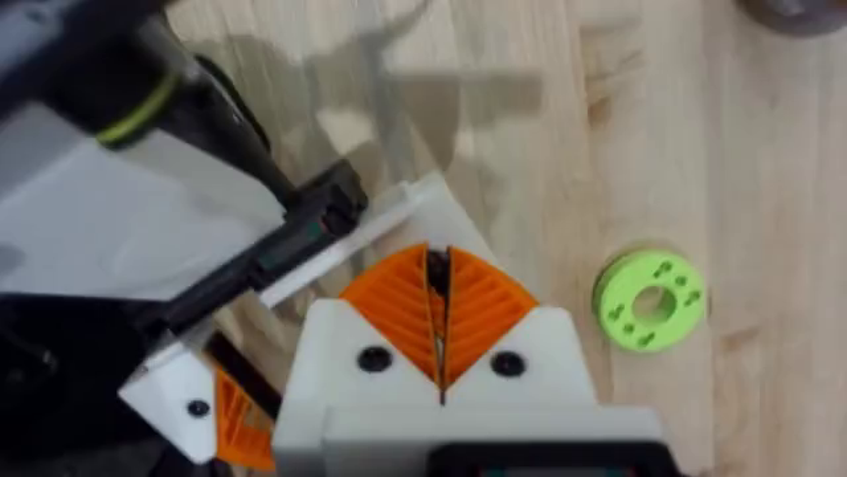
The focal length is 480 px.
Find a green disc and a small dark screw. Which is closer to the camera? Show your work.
Green disc: at (649, 289), depth: about 41.0 cm
Small dark screw: at (507, 362), depth: about 14.0 cm
Depths: 14.0 < 41.0
Closer to the camera: small dark screw
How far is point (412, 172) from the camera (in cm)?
37.5
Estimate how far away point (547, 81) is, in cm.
36.2
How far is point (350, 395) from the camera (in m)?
0.126
